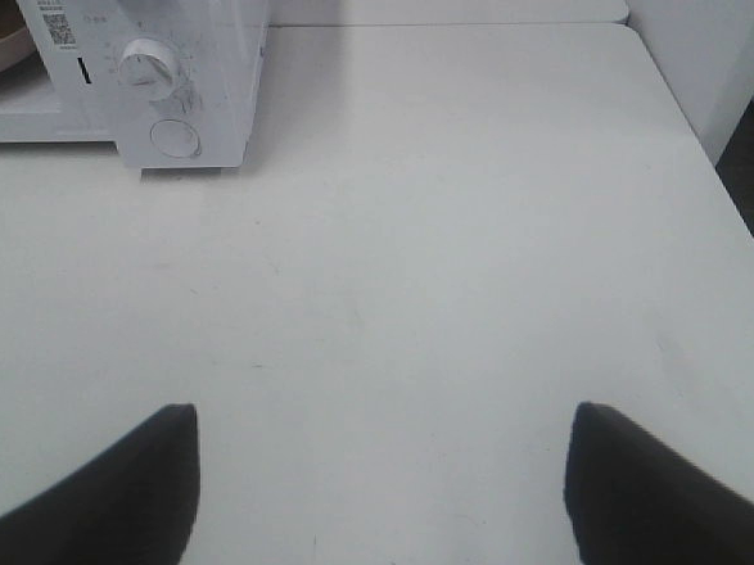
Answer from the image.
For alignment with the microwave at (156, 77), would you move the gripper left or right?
left
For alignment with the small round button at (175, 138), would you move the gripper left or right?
left
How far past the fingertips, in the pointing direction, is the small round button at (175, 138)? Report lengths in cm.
39.8
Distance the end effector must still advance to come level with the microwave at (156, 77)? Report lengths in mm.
352
